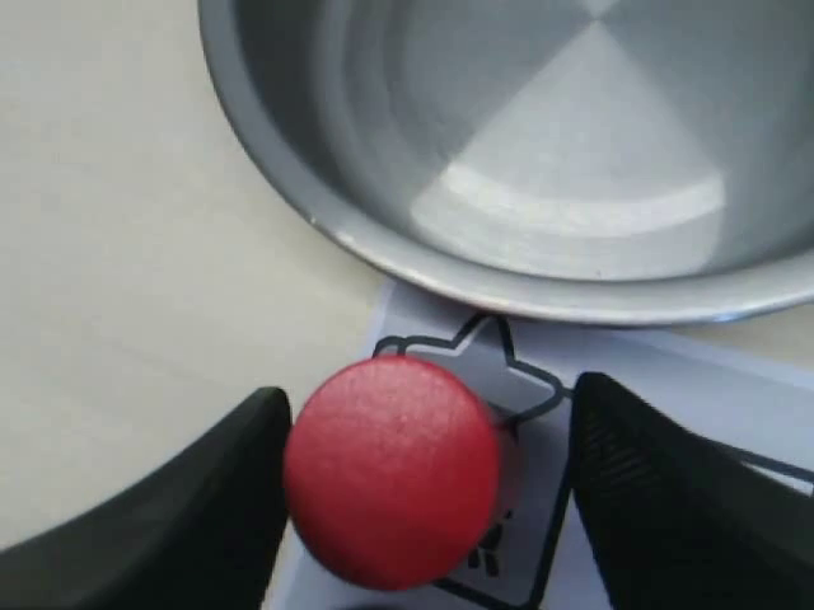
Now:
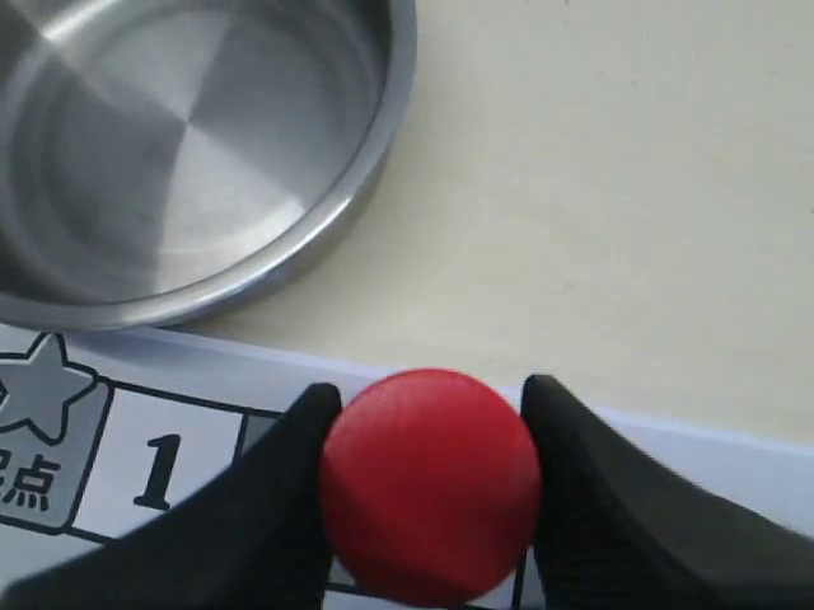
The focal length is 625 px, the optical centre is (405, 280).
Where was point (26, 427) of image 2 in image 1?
hidden
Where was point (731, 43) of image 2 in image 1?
out of view
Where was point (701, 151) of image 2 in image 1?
out of view
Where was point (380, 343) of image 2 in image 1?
out of view
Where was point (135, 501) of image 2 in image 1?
hidden
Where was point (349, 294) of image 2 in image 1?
out of view
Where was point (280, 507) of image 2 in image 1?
on the gripper
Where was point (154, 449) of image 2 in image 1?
hidden
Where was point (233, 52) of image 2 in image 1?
out of view
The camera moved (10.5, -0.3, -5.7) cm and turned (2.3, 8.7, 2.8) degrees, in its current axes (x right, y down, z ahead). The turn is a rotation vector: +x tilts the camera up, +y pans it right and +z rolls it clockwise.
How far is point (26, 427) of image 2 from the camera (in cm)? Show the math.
Same point in image 1: hidden, so can't triangulate
Depth by eye ≈ 20.0 cm
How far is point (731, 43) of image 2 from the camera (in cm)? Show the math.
Same point in image 1: out of view, so can't triangulate
Depth by eye ≈ 22.4 cm
